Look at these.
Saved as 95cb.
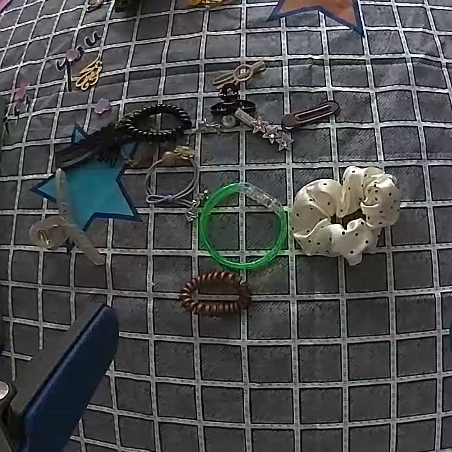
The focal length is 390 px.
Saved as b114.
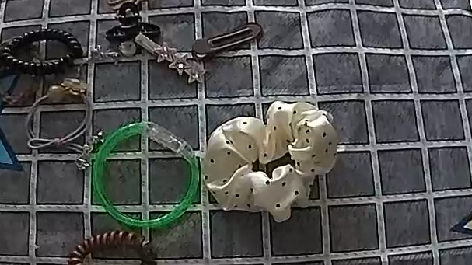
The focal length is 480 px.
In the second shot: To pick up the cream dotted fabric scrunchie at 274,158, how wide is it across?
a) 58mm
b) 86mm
b
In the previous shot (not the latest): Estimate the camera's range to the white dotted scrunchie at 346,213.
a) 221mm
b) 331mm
b
